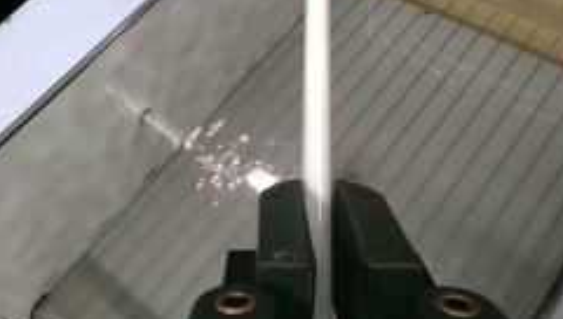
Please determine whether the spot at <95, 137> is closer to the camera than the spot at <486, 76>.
Yes.
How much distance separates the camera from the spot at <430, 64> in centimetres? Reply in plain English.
Somewhere near 24.2 cm.
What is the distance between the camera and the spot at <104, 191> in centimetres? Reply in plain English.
I'd say 21.0 cm.
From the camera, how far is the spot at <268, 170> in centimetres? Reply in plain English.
The depth is 22.4 cm.
